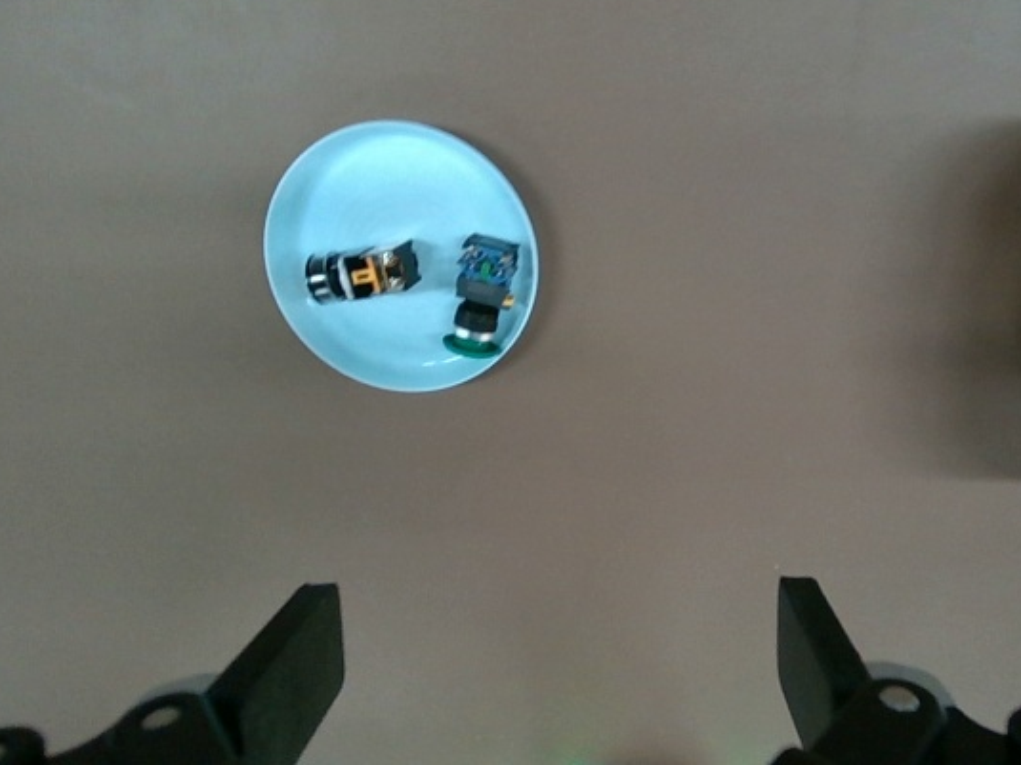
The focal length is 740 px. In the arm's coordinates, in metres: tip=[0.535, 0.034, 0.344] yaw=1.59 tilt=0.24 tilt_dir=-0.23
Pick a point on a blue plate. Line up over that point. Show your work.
Blue plate: at (378, 184)
Going straight down, the gripper lands at: (625, 242)
Error right in the picture: about -0.164 m
Error up in the picture: about 0.041 m
Picture right, in the arm's axes = (cos(yaw), sin(yaw)) = (cos(1.59), sin(1.59)) = (-0.019, 1.000)
Picture up, in the arm's axes = (-sin(yaw), cos(yaw)) = (-1.000, -0.019)
Move = error right * picture right + error up * picture up = -0.164 * (-0.019, 1.000) + 0.041 * (-1.000, -0.019) = (-0.038, -0.165) m
New position = tip + move = (0.535, 0.034) + (-0.038, -0.165) = (0.497, -0.131) m
Length of the move = sqrt((-0.038)^2 + (-0.165)^2) = 0.169 m
Already lined up (within 0.02 m)? 0.169 >= 0.02, so no
